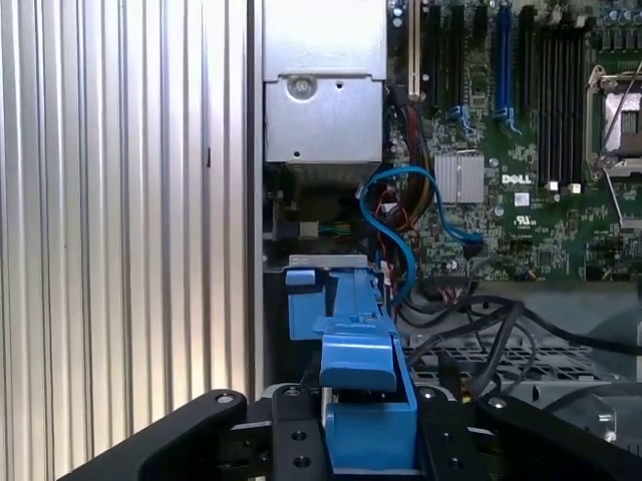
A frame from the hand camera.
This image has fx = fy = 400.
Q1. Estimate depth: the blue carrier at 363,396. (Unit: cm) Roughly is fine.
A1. About 11 centimetres

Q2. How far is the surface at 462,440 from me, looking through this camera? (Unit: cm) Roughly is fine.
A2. About 9 centimetres

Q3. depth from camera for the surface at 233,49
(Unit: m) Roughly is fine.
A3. About 0.37 metres

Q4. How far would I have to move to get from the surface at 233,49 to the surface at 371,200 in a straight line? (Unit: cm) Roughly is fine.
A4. About 20 centimetres

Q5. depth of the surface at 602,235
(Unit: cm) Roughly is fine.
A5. About 36 centimetres

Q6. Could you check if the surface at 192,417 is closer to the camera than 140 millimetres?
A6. Yes

